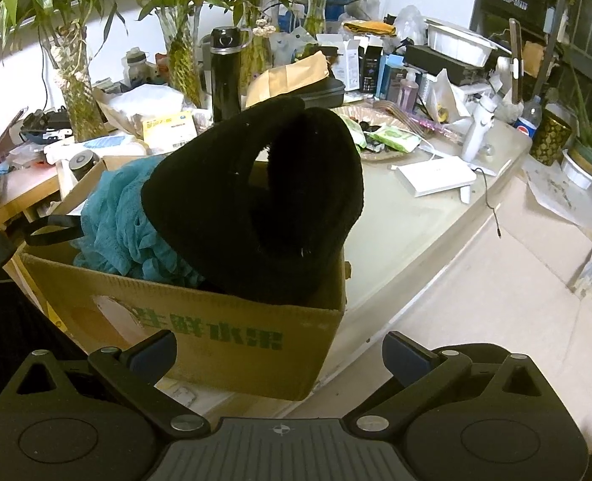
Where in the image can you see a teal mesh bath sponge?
[121, 221]

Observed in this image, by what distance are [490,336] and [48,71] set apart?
1.81 m

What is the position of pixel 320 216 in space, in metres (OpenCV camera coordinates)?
(0.014, -0.014, 0.179)

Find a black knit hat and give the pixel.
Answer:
[260, 205]

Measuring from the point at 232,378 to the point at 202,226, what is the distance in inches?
6.81

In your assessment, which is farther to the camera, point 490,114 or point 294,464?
point 490,114

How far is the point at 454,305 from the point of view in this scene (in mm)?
978

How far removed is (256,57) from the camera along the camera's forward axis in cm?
76.1

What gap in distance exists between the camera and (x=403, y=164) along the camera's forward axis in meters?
0.62

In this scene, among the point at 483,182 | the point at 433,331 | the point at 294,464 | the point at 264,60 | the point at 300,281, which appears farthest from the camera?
the point at 433,331

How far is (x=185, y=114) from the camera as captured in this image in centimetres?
62.5

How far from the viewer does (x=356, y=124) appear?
0.66m

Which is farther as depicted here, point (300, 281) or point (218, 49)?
point (218, 49)

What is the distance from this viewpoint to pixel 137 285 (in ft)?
0.60

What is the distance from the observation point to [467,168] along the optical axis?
0.58m

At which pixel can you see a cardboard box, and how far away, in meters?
[218,335], 0.209 meters

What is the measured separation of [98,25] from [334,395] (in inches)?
56.61

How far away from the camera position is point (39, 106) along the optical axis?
78.9 cm

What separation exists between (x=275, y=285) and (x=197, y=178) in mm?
68

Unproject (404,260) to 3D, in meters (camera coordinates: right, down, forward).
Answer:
(0.164, 0.029, 0.455)
